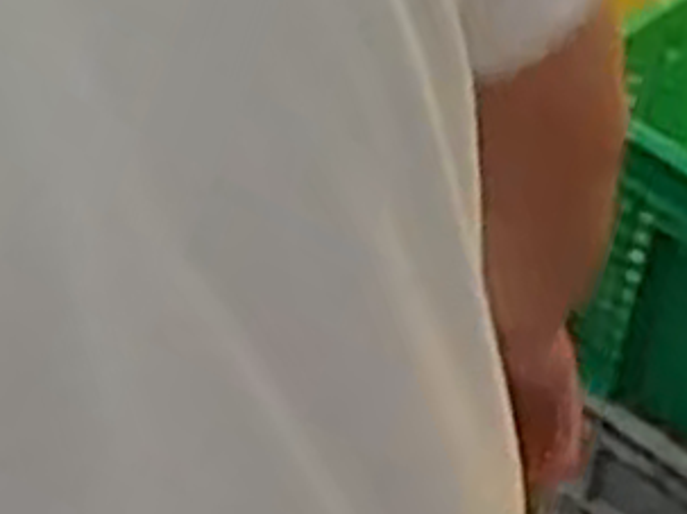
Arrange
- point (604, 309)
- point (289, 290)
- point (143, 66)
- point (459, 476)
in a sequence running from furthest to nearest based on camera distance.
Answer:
1. point (604, 309)
2. point (459, 476)
3. point (289, 290)
4. point (143, 66)

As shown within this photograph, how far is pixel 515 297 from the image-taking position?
32.32 inches

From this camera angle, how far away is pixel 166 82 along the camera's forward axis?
45.0cm

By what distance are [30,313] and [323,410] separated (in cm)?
10.9

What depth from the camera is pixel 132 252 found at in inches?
18.45

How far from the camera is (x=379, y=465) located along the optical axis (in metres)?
0.56

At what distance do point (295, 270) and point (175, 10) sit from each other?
8.8 centimetres

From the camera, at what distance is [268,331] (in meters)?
0.50

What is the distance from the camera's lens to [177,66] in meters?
0.45

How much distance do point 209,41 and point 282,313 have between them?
0.09m

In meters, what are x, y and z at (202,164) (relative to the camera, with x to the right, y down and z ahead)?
(-0.038, -0.025, 0.461)

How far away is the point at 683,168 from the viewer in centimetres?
108.3

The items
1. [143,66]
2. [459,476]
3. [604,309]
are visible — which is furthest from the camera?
[604,309]

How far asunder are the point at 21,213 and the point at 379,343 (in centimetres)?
13.7

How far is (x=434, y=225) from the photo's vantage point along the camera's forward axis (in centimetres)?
54.0

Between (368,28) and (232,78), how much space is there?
1.80 inches

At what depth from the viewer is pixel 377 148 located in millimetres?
499

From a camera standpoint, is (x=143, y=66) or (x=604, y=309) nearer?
(x=143, y=66)

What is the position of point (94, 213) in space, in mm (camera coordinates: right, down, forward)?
(-66, -11, 457)

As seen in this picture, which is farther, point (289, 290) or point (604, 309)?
point (604, 309)

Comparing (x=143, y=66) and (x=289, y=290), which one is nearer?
(x=143, y=66)

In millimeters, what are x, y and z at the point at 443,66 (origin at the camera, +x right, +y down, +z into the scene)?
(30, -58, 521)

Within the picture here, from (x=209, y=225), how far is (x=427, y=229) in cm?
9.0
